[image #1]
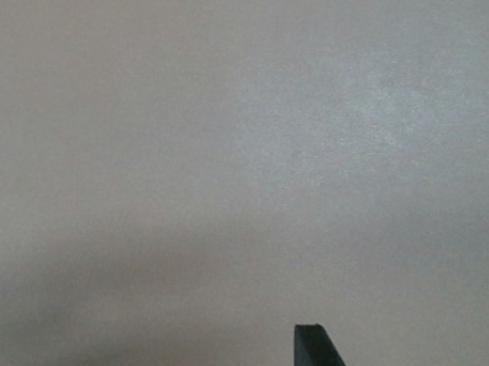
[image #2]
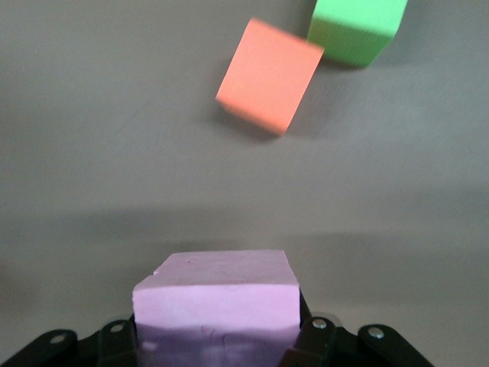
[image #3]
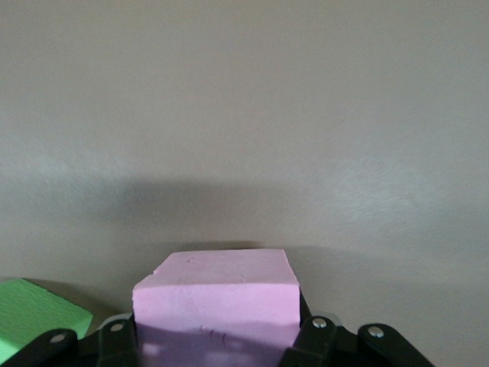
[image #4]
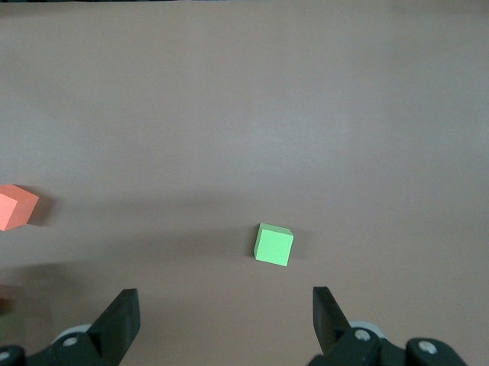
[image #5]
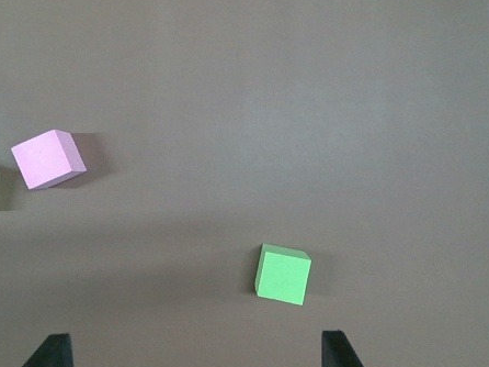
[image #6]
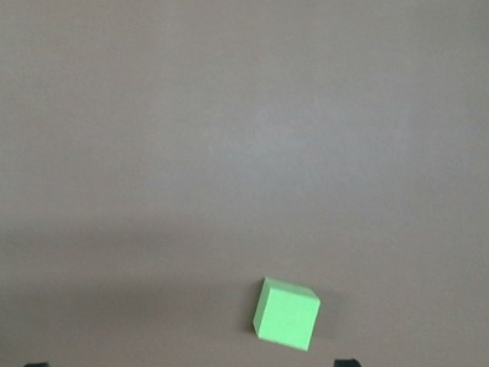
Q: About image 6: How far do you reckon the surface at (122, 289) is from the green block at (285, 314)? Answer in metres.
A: 0.20
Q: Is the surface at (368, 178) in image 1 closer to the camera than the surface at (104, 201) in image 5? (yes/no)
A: yes
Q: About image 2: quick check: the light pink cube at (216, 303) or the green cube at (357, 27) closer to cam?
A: light pink cube
